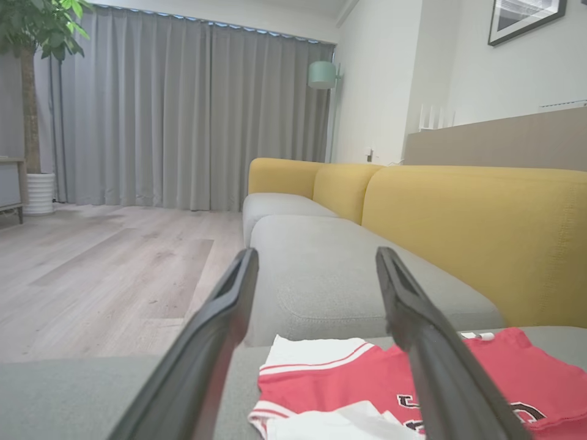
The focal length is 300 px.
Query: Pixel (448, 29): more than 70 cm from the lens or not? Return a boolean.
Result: True
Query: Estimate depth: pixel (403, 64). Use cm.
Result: 190.8 cm.
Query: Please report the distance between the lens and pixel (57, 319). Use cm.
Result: 109.9 cm.
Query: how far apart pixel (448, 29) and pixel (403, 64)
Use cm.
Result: 31.1 cm.
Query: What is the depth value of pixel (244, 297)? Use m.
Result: 0.087 m.
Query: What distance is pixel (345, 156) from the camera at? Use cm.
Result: 294.6 cm.
